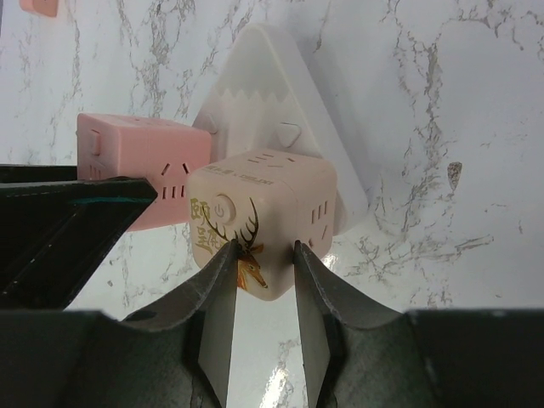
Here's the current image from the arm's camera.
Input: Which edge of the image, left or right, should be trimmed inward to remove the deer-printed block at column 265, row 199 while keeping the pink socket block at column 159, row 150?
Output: right
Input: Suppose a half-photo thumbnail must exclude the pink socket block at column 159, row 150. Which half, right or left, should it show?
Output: right
